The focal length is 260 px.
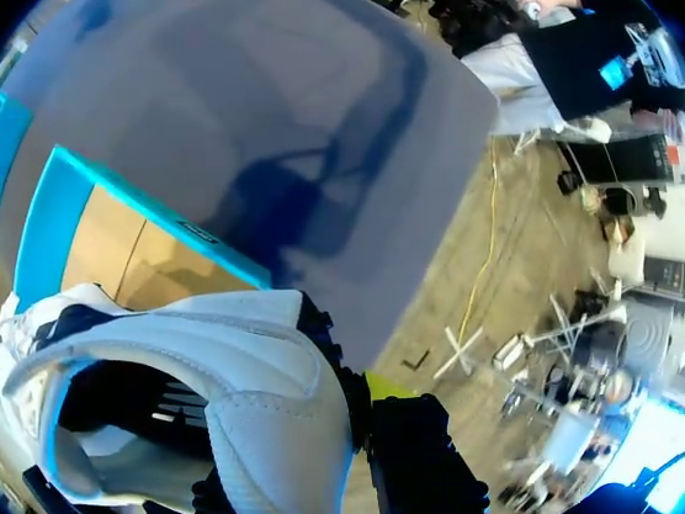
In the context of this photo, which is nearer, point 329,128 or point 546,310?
point 329,128

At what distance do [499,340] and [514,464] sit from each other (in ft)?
7.690

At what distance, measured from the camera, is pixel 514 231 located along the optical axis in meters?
1.569

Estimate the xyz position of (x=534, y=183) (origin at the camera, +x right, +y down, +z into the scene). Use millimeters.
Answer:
(1551, -627, 1639)

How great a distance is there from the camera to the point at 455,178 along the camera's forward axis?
46.6 centimetres

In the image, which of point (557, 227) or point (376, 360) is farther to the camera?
point (557, 227)

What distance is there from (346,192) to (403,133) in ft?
0.537

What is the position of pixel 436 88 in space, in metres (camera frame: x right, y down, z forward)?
(0.200, -0.365, 0.448)

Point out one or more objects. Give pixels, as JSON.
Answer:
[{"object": "white shoe", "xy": [210, 377]}, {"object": "teal shoebox", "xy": [60, 203]}]

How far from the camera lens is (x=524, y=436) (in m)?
1.967

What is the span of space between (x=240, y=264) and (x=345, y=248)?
18.2 cm

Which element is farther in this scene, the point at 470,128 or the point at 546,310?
the point at 546,310

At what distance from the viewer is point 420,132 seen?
44.0cm

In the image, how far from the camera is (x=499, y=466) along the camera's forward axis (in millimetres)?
1915

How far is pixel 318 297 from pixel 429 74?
0.516 metres

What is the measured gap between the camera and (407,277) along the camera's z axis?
0.444 metres

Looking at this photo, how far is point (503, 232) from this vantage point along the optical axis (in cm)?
153.2

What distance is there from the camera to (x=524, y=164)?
1.596m
